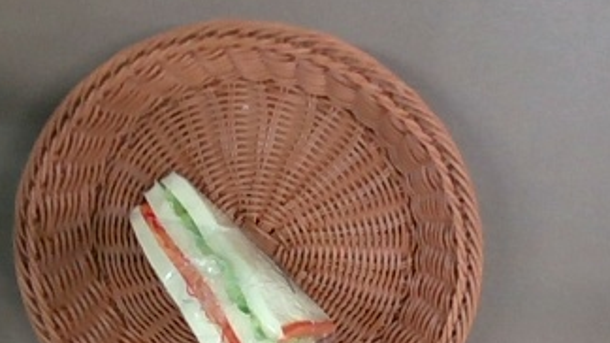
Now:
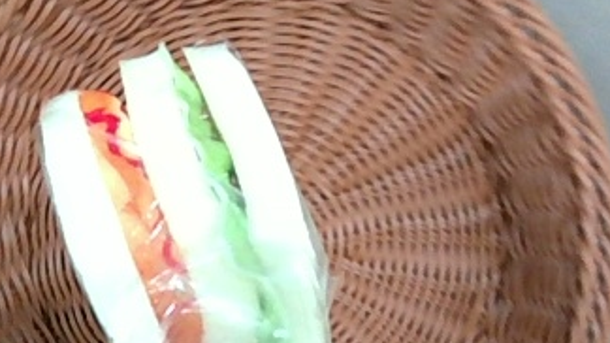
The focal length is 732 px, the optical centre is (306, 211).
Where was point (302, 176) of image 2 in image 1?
[290, 211]
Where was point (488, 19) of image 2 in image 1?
[431, 162]
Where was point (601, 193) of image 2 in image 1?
[468, 284]
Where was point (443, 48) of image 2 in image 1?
[402, 159]
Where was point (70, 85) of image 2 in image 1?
[150, 110]
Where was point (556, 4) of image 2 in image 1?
[486, 142]
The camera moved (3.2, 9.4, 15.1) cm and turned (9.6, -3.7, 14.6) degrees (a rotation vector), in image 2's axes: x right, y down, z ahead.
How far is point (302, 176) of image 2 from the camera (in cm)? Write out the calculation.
In image 1: (290, 211)
Lens distortion: small
Corrected for the turn = (290, 211) rotated by (-9.6, 3.7, -14.6) degrees = (353, 332)
Shift in y = 332 - 176 = 156 px
Pixels from centre = 332 - 211 = 121 px
Depth = (focal length * move down - pixels from centre * move ahead) / shift = (732 * 9.4 - 121 * 15.1) / 156 = (6880.8 - 1827.1) / 156 = 5053.7 / 156 = 32.4 cm
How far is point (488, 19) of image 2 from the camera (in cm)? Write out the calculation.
In image 1: (431, 162)
Lens distortion: small
Corrected for the turn = (431, 162) rotated by (-9.6, 3.7, -14.6) degrees = (479, 247)
Shift in y = 247 - 19 = 228 px
Pixels from centre = 247 - 211 = 36 px
Depth = (focal length * move down - pixels from centre * move ahead) / shift = (732 * 9.4 - 36 * 15.1) / 228 = (6880.8 - 543.6) / 228 = 6337.2 / 228 = 27.8 cm
